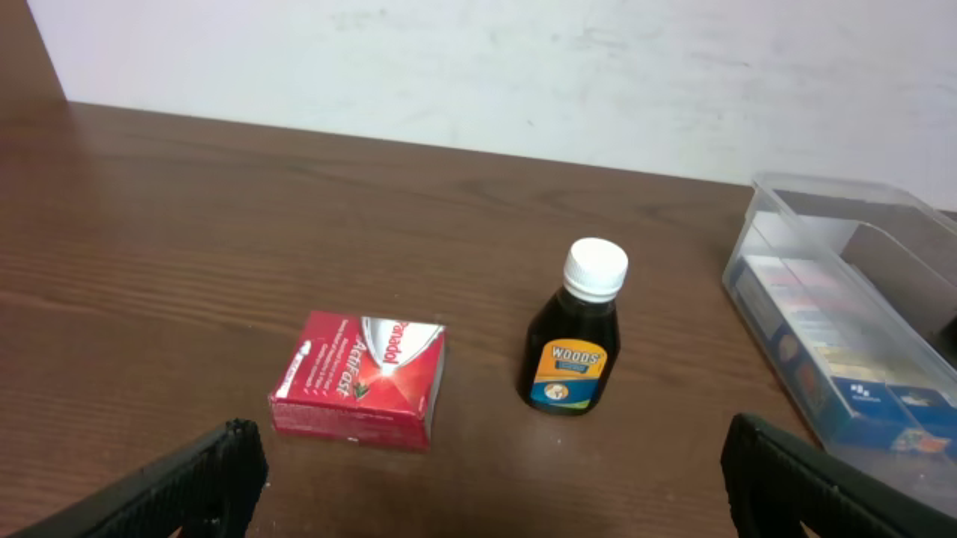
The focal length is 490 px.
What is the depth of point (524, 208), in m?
0.50
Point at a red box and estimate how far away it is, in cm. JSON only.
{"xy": [362, 378], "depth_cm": 26.6}
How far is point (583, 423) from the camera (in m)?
0.30
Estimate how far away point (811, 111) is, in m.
0.55
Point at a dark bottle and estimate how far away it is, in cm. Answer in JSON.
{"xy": [576, 329], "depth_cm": 25.8}
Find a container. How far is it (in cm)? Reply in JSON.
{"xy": [778, 202], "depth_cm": 34.8}
